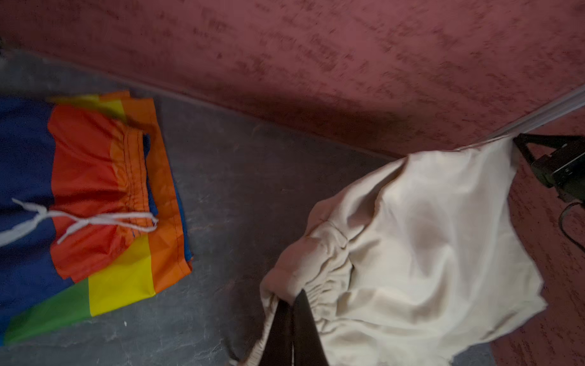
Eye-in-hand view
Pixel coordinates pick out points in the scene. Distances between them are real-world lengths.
Q: How far is the point at (262, 210) located from the point at (87, 349)? A rough figure will do.
A: 0.30 metres
Q: Are the camera and the point at (352, 17) separated by more than 0.24 metres? Return a boolean.
A: true
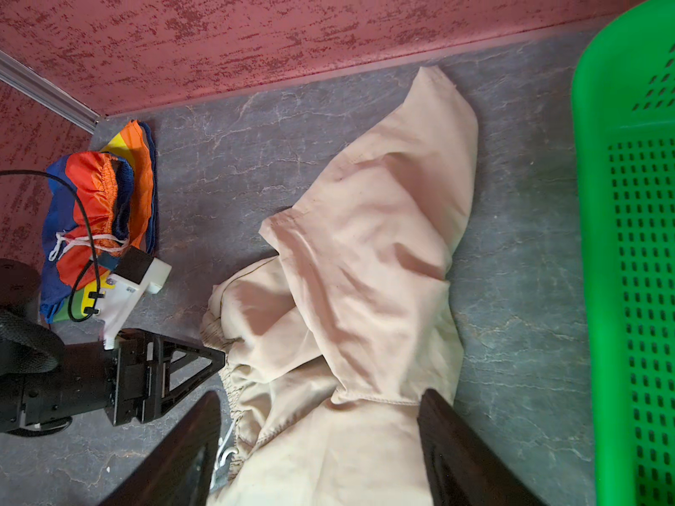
Q: How far is the point at (241, 348) located from the point at (502, 142)? A rough figure will do.
A: 0.35 metres
Q: Are the camera and the point at (439, 382) separated by more than 0.1 metres? Return a boolean.
A: true
